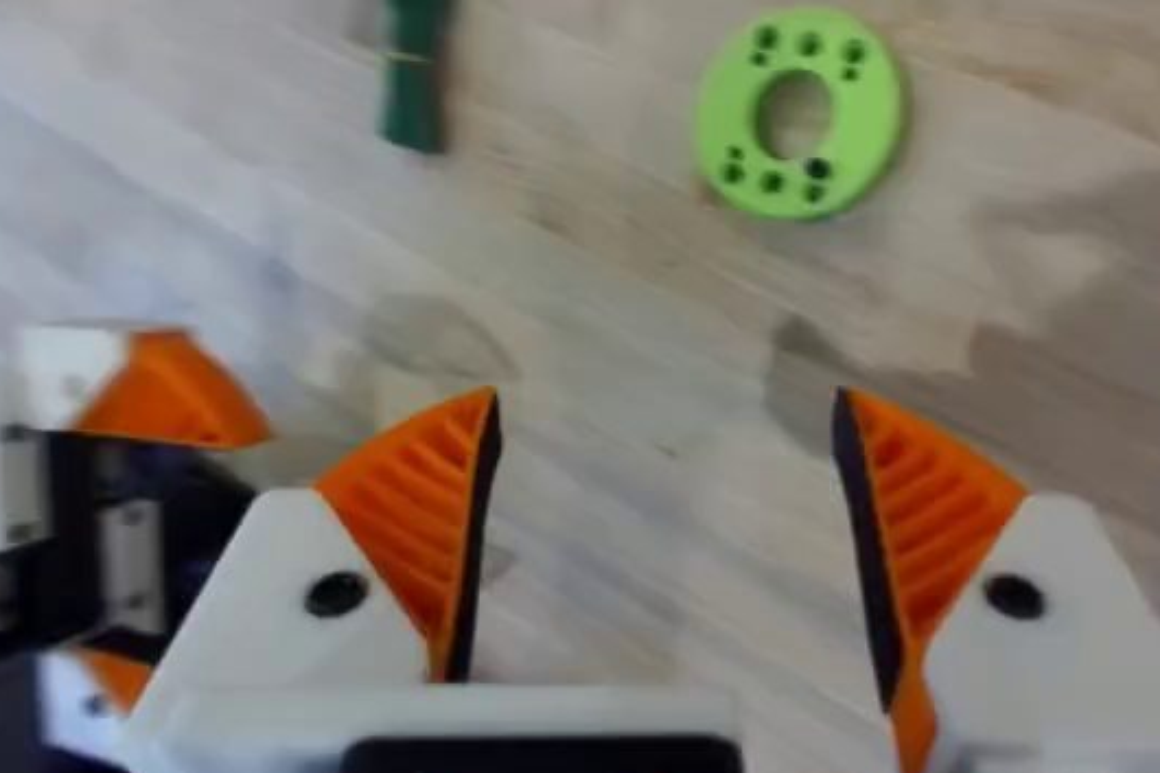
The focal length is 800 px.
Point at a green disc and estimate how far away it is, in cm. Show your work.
Pixel: (802, 40)
Edges: (699, 113), (902, 113)
Apparent size = 902 - 699 = 203 px
Real size ≈ 8.7 cm
Distance from the camera = focal length × real size / apparent size = 800 × 8.7 / 203 = 34.3 cm
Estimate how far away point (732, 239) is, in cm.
37.9
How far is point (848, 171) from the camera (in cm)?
33.4
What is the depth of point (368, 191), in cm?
45.6
